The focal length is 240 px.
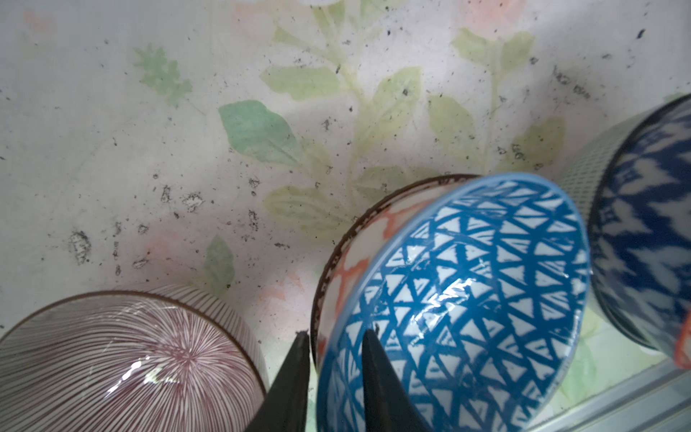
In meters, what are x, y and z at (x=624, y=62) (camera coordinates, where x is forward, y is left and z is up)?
(0.159, -0.190, 0.089)

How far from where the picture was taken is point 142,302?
12.4cm

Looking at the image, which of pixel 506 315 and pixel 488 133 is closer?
pixel 506 315

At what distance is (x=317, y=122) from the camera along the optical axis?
14.7 cm

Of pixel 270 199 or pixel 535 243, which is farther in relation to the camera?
pixel 270 199

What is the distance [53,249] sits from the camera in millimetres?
142

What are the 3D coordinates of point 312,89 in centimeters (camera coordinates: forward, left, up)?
(14.5, 1.5, 6.7)

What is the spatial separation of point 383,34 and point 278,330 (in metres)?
0.18

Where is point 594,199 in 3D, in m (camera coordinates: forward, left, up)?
(0.105, -0.112, 0.003)

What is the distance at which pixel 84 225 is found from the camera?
0.14 m

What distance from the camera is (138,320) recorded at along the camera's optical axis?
0.430 ft

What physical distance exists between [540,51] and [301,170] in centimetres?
16.7

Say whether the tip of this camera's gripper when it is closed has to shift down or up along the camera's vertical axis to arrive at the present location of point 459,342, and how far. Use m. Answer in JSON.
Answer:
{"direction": "down", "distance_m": 0.020}

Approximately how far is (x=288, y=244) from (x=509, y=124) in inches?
6.29

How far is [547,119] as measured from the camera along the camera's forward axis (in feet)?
0.52

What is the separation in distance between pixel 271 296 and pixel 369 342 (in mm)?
90

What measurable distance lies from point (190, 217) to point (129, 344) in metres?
0.07

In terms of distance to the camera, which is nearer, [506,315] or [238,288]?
[506,315]

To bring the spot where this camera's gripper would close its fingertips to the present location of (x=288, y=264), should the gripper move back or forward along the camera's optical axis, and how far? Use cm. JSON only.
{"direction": "forward", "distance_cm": 6.1}

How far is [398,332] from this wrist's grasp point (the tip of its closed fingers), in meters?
0.06

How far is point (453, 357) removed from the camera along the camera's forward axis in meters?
0.14

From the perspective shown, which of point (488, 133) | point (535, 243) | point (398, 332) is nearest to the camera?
point (535, 243)

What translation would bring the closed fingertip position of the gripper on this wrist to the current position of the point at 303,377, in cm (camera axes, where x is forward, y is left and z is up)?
(-2.4, 0.9, 0.6)

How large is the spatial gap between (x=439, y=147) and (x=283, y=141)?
99 mm

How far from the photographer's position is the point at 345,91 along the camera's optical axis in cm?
14.7

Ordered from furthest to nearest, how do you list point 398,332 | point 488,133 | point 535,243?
point 488,133 > point 398,332 > point 535,243

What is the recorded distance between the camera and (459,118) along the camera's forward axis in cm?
15.4
